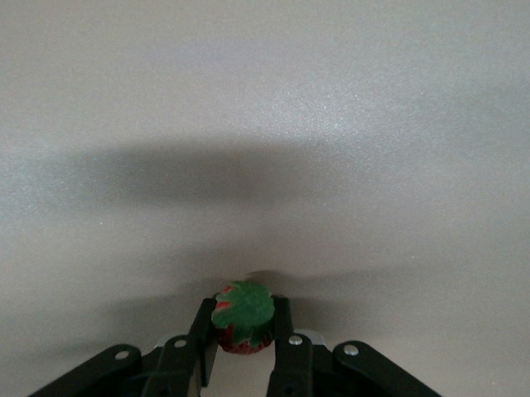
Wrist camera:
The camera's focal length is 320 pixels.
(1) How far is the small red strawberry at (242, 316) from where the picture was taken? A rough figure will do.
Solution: 13 cm from the camera.
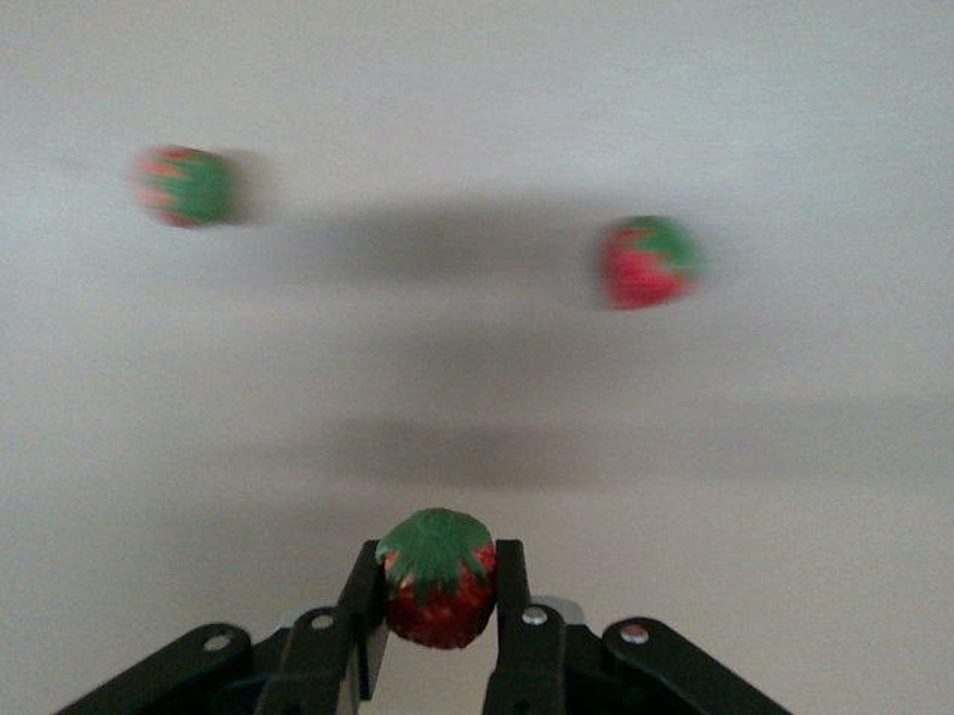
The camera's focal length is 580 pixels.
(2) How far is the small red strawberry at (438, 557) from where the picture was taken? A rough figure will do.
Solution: 14 cm from the camera.
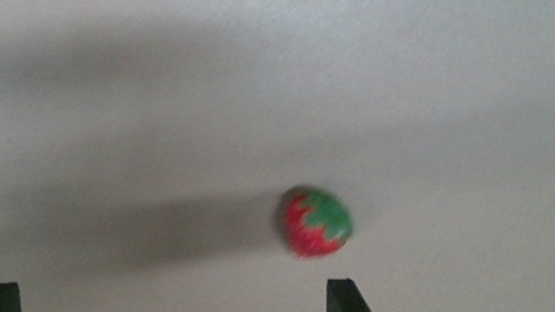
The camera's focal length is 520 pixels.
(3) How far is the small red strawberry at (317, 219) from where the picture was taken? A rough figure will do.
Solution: 25 cm from the camera.
